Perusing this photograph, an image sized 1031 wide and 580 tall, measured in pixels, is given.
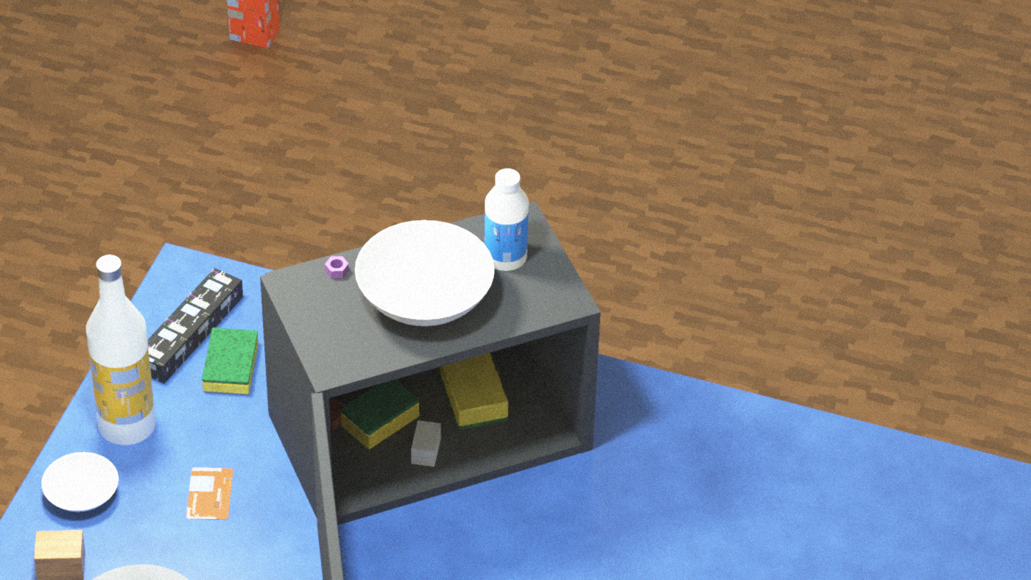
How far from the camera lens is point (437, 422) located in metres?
3.858

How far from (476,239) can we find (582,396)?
261 millimetres

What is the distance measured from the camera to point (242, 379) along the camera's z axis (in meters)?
3.893

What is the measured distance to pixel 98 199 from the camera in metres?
5.449

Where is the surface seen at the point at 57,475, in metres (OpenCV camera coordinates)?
(-0.594, 0.241, 3.786)

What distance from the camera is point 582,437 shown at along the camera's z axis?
150.60 inches

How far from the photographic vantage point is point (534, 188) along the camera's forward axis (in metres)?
5.492

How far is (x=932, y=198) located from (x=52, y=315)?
1.649 m

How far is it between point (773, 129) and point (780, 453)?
1.849 meters

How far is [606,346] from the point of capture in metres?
5.213

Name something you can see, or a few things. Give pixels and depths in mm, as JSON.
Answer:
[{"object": "nut", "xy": [334, 263], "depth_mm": 3706}, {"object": "bowl", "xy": [79, 481], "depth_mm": 3791}]

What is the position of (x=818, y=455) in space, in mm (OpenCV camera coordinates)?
(400, 218, 3853)

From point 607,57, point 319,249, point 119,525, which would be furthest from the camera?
point 607,57

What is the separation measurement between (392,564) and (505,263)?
1.341ft

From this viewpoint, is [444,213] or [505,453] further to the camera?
[444,213]

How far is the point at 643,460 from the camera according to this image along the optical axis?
384.1cm

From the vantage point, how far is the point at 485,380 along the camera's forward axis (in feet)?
12.670

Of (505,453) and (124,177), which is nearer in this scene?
(505,453)
